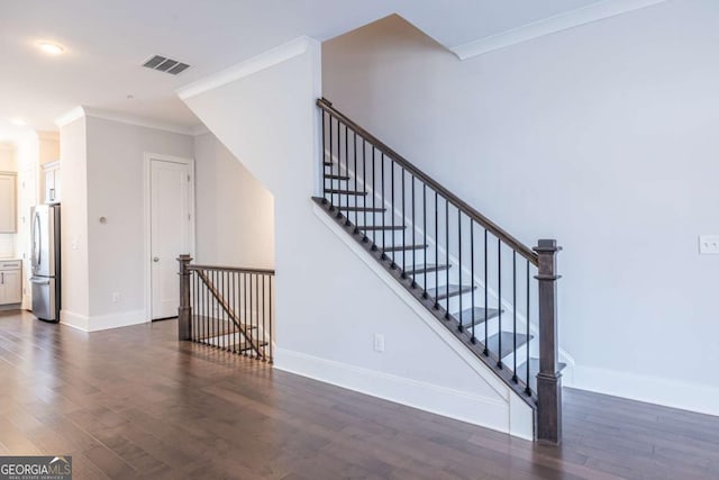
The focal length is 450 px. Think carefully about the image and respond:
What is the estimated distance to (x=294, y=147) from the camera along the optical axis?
381 cm

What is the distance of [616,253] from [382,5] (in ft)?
7.83

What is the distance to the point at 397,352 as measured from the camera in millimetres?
3160

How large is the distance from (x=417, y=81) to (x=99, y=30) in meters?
2.62

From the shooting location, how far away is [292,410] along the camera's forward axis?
297cm

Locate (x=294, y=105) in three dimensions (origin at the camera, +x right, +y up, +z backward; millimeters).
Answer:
(-549, 1146, -3797)

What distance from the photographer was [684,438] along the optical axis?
2.52 meters

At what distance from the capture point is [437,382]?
116 inches

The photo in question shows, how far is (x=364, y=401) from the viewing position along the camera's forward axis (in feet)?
10.3

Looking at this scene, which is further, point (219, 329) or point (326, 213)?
point (219, 329)

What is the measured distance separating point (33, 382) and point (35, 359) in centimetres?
82

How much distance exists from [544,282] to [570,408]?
1038 millimetres

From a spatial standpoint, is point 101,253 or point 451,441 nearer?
point 451,441

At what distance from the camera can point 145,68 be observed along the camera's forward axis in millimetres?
4180

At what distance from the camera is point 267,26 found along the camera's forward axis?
11.1 feet

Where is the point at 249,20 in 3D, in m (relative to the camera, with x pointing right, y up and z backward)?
(-0.81, 1.61, -3.28)

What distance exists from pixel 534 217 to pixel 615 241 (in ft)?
1.91

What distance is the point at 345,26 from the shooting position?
3.42 meters

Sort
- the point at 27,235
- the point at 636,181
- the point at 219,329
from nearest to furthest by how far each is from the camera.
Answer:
the point at 636,181 < the point at 219,329 < the point at 27,235

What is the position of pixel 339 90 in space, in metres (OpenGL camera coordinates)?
(-0.21, 1.61, -4.82)

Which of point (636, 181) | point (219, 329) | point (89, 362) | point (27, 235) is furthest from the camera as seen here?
point (27, 235)

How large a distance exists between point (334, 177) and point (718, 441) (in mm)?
3163

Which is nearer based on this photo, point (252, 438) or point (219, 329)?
point (252, 438)
